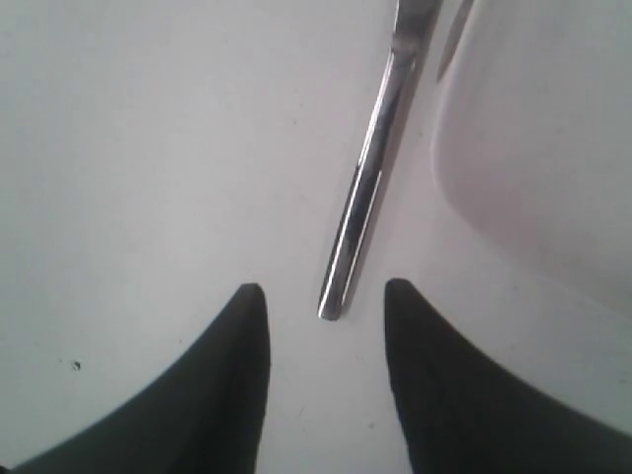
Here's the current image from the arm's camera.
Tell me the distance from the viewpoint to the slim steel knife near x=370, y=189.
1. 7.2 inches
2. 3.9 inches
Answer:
1
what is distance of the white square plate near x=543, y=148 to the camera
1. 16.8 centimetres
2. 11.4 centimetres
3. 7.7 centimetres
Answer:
1
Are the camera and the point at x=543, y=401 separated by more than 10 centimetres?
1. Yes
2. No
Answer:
2
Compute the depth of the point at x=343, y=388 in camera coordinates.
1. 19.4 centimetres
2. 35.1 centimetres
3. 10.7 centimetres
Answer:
1
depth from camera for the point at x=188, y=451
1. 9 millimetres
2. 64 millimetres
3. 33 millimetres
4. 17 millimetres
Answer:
2
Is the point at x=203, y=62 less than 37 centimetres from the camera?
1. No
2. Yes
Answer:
2
